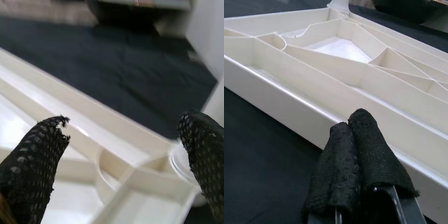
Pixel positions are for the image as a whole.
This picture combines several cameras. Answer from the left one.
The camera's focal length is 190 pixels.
Between point (6, 97) and point (196, 173), the nearer to the camera turns out to be point (196, 173).
Between point (50, 124) and point (153, 26), the nearer to the camera turns out to be point (50, 124).
Between point (209, 153) and point (79, 14), the nearer to the camera turns out to be point (209, 153).
Measured from the camera, point (200, 159) is 8.0 cm away.
Taking depth into account, point (50, 124) and point (196, 173) are 6.8 cm apart.
